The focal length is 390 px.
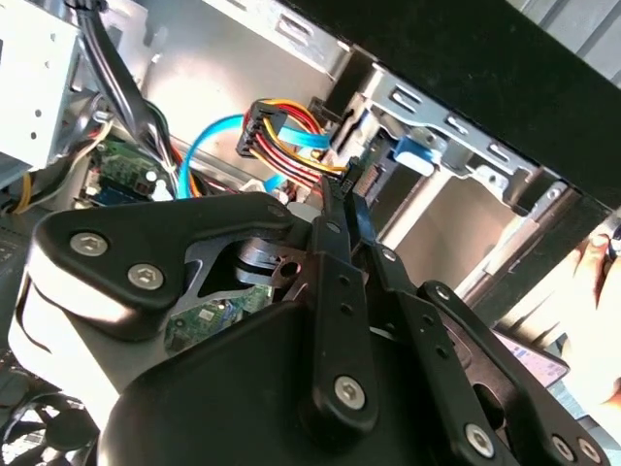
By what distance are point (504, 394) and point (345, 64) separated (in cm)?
11.3

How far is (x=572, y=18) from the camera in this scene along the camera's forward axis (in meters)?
0.278

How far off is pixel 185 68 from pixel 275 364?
28.2cm

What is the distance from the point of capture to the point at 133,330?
7.0 cm

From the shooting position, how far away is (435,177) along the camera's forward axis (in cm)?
17.4

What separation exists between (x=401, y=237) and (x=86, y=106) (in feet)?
0.642

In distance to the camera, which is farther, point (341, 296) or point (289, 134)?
point (289, 134)

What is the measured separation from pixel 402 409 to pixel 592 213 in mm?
141

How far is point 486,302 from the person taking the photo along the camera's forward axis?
184mm

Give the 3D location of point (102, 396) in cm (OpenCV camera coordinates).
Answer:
(-3.5, 2.8, 6.4)

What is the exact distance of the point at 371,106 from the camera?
190 millimetres

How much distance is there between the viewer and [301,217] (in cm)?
12.9

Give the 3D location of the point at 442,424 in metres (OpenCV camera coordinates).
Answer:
(0.023, 0.034, 0.066)

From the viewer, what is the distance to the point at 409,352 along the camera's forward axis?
85 millimetres

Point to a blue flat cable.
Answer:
[222,124]

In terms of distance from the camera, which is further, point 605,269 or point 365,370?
point 605,269

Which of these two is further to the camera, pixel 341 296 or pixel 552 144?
pixel 552 144

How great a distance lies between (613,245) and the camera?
0.358 m
